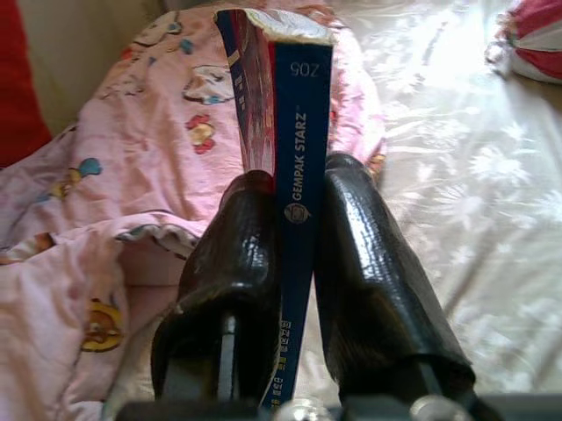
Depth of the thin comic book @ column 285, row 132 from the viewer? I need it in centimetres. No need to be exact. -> Roughly 7 centimetres from the viewpoint.
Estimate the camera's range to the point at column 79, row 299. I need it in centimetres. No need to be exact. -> 42 centimetres or so.
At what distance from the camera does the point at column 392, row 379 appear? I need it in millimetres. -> I'd estimate 67 millimetres.
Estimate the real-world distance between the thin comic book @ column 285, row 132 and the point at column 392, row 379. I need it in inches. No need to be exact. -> Approximately 2 inches.
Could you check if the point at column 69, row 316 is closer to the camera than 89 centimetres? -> yes
